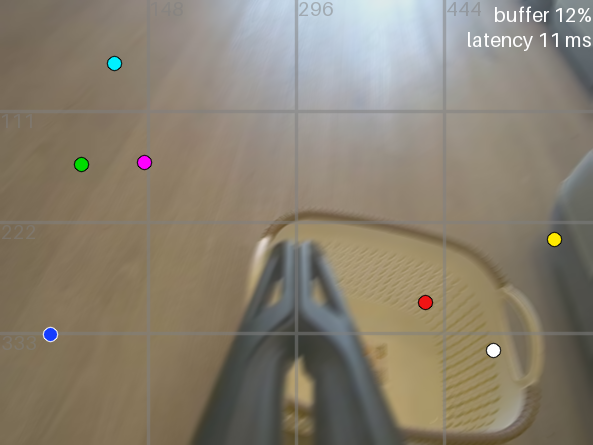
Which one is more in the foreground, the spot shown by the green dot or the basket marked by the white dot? The basket marked by the white dot.
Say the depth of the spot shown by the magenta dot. 27.2 in.
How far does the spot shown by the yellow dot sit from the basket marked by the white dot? 12.9 in.
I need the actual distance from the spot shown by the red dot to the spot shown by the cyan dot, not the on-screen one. 30.2 in.
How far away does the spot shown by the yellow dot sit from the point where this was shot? 26.6 in.
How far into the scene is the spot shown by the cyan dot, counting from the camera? 33.3 in.
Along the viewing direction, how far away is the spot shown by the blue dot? 19.4 in.
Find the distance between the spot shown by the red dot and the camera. 22.2 in.
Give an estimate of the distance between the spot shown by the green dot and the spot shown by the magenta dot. 3.8 in.
